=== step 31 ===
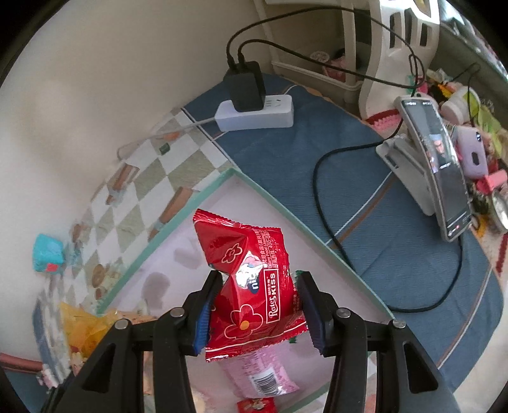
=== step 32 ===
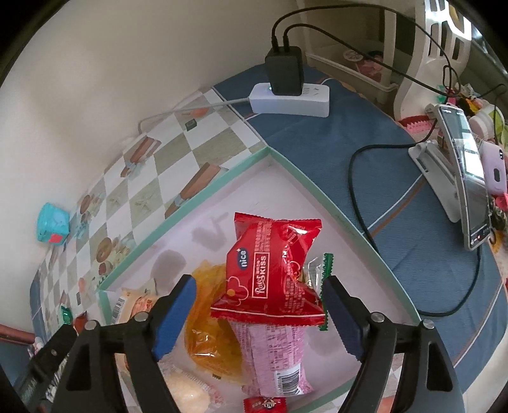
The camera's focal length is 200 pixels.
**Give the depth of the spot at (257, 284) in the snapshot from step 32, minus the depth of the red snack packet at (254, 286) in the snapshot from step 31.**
24 millimetres

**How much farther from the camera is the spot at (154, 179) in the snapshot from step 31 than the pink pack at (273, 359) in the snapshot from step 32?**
176 millimetres

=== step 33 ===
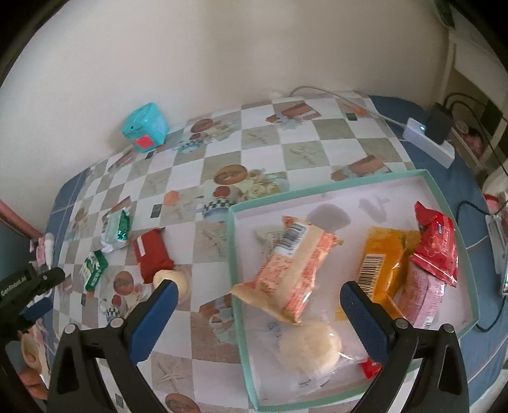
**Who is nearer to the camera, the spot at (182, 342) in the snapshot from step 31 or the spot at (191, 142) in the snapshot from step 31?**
The spot at (182, 342) in the snapshot from step 31

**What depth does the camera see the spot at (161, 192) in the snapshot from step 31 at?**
268 millimetres

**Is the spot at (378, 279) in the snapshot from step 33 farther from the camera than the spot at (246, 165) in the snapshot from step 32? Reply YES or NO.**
NO

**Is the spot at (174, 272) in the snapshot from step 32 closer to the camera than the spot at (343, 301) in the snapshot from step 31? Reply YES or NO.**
NO

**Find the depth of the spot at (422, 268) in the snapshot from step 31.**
151 millimetres

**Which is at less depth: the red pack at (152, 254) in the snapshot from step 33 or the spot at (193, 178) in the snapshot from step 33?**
The red pack at (152, 254) in the snapshot from step 33

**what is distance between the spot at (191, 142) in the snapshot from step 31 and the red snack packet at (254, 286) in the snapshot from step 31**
280 millimetres

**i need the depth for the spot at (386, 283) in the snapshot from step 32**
142 millimetres

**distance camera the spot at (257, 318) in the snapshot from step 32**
115 millimetres

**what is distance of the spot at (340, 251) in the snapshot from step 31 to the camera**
182 millimetres

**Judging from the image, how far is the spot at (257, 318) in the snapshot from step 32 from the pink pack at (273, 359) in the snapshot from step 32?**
33 millimetres

